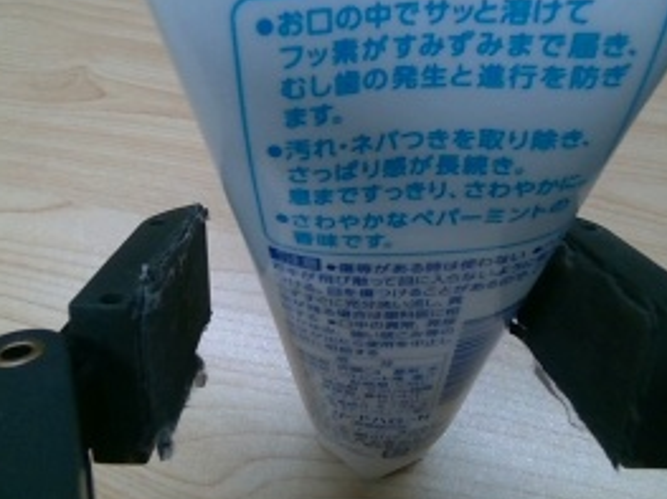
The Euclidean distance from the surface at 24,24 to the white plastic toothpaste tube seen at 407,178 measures 30.6 centimetres.
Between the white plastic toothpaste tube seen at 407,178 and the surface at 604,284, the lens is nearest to the white plastic toothpaste tube seen at 407,178.
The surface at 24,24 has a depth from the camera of 28.0 centimetres.
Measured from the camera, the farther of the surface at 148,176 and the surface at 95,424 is the surface at 148,176.
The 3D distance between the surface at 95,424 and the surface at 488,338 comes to 5.5 centimetres.
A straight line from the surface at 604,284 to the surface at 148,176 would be 18.4 centimetres long.
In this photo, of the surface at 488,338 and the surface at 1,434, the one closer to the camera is the surface at 1,434.
